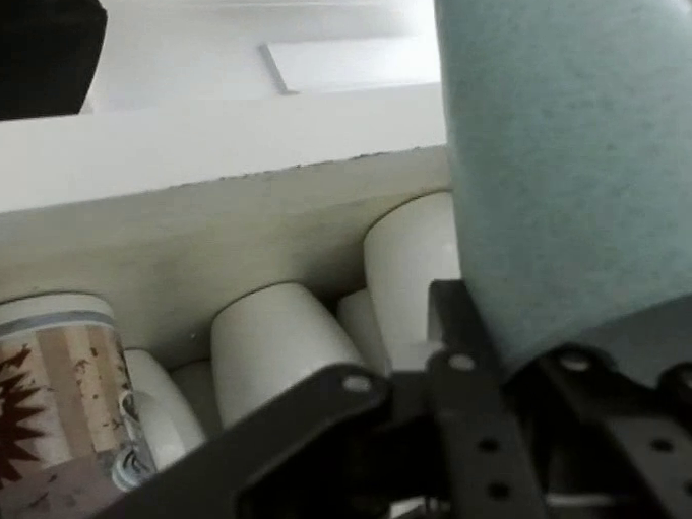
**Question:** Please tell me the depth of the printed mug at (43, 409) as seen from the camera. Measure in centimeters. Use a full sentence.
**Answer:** From the viewpoint of this photo, the printed mug at (43, 409) is 31.1 centimeters away.

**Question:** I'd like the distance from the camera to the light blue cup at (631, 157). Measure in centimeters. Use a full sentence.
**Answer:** The distance between the lens and the light blue cup at (631, 157) is 12.9 centimeters.

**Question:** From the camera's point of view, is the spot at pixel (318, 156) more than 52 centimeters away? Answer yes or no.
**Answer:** No

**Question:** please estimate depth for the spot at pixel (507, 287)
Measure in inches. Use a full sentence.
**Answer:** Seen from the camera, the spot at pixel (507, 287) lies at a depth of 5.4 inches.

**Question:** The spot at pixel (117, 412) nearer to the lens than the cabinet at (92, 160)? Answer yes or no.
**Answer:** No

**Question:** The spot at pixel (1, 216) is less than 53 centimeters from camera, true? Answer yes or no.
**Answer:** Yes

